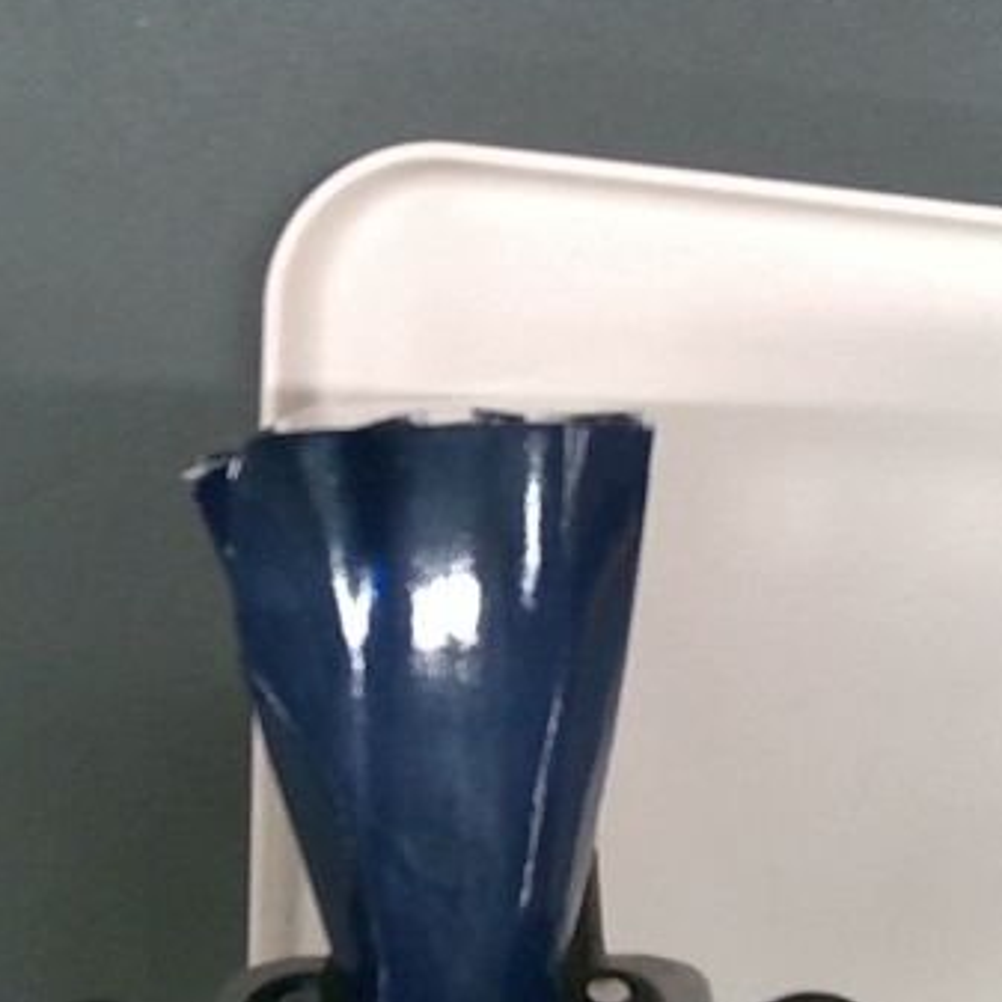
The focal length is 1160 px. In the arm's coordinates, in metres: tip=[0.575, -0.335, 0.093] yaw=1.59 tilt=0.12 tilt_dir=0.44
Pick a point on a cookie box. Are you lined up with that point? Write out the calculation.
Cookie box: at (444, 715)
Going straight down, the gripper lands at: (475, 656)
Offset right in the picture ≈ 0.000 m
Offset up in the picture ≈ 0.048 m (measured parallel to the ground, though from here the point appears below the landing spot)
Picture right, in the arm's axes = (cos(yaw), sin(yaw)) = (cos(1.59), sin(1.59)) = (-0.019, 1.000)
Picture up, in the arm's axes = (-sin(yaw), cos(yaw)) = (-1.000, -0.019)
Move = offset right × picture right + offset up × picture up = 0.000 × (-0.019, 1.000) + 0.048 × (-1.000, -0.019) = (-0.048, -0.001) m
Goal = tip + move = (0.575, -0.335) + (-0.048, -0.001) = (0.527, -0.336) m
Distance to move = √((-0.048)² + (-0.001)²) = 0.048 m
Lined up (within 0.02 m)? 0.048 ≥ 0.02, so no
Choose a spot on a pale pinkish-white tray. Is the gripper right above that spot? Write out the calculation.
Pale pinkish-white tray: at (994, 682)
Going straight down, the gripper lands at: (475, 656)
Offset right in the picture ≈ 0.112 m
Offset up in the picture ≈ -0.008 m
Picture right, in the arm's axes = (cos(yaw), sin(yaw)) = (cos(1.59), sin(1.59)) = (-0.019, 1.000)
Picture up, in the arm's axes = (-sin(yaw), cos(yaw)) = (-1.000, -0.019)
Move = offset right × picture right + offset up × picture up = 0.112 × (-0.019, 1.000) + (-0.008) × (-1.000, -0.019) = (0.006, 0.112) m
Goal = tip + move = (0.575, -0.335) + (0.006, 0.112) = (0.581, -0.223) m
Distance to move = √(0.006² + 0.112²) = 0.112 m
Lined up (within 0.02 m)? 0.112 ≥ 0.02, so no
